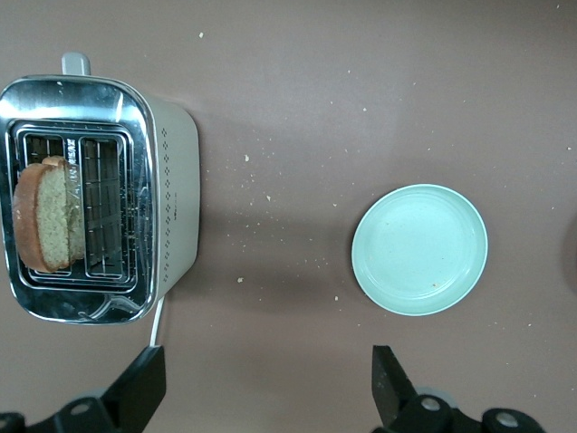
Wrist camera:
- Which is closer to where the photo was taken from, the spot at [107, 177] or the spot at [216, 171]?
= spot at [107, 177]
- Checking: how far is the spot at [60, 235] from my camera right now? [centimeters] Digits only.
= 32.8
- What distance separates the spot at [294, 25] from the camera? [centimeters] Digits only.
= 47.8
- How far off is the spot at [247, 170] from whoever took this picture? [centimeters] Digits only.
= 51.3
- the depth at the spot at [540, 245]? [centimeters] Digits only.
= 52.5
